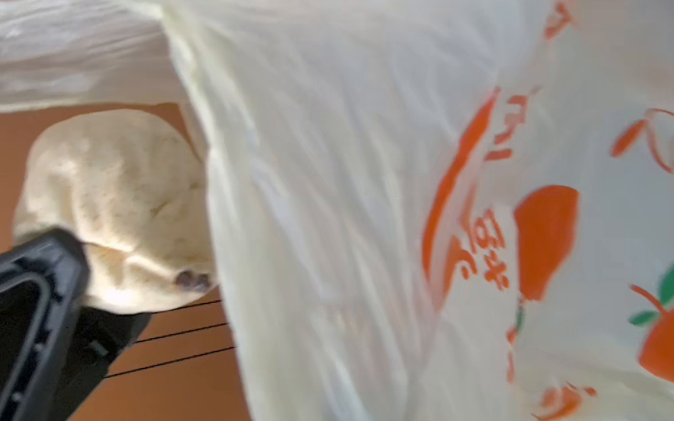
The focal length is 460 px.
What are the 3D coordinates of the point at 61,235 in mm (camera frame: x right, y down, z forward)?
(-83, 6, 142)

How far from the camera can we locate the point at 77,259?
0.143 metres

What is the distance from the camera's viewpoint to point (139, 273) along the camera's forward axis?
152 millimetres

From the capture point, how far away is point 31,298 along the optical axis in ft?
0.526

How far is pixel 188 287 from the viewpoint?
0.509ft

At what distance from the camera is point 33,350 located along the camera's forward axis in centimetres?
15.2

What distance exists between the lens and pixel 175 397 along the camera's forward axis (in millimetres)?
722

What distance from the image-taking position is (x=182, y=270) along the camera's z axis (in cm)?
15.3

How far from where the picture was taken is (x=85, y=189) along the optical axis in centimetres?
15.0

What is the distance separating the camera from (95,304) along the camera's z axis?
0.165 meters
